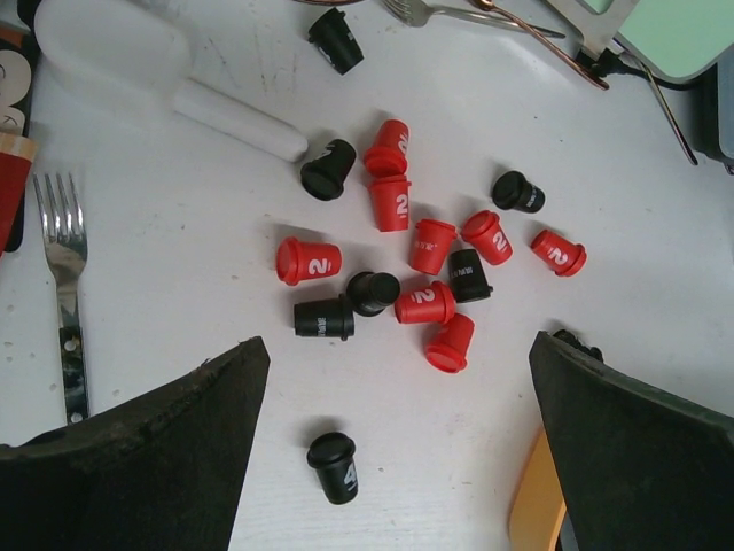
Can you see the capsules?
Yep.
Is point [713, 179] set back farther from the camera than point [48, 79]?
Yep.
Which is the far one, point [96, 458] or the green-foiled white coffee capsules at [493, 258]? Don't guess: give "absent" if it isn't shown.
absent
Point to the white scoop. Don't guess: give "absent" if it isn't shown.
[150, 69]
From where this photo was taken, how far away is point [638, 92]?
Approximately 0.511m.
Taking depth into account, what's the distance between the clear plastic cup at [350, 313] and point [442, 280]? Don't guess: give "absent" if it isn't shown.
absent
